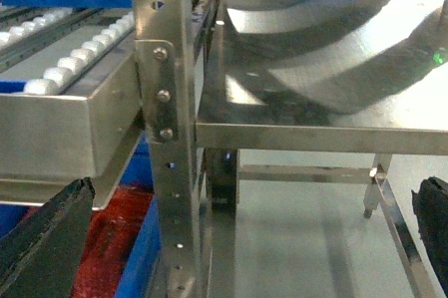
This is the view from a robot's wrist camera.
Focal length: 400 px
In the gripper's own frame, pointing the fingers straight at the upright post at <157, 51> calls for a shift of 7 cm to the left and 9 cm down.
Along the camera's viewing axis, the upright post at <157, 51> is 41 cm out.
